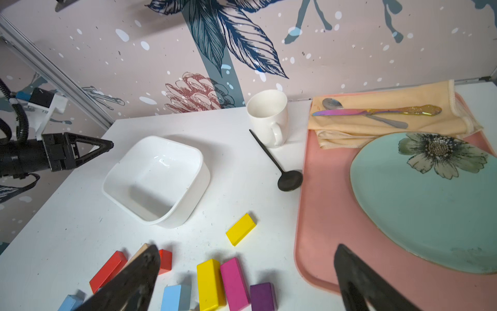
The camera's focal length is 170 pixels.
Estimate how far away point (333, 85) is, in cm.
46.0
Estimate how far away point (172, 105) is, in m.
0.632
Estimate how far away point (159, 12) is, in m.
0.424
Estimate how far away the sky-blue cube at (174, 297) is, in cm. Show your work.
Real size ≈ 4.0 cm
Edge pixels: (162, 297), (190, 297)
Apparent size = 190 - 162 = 28 px
Depth = focal length * real size / apparent size = 170 * 4.0 / 28 = 24.3 cm
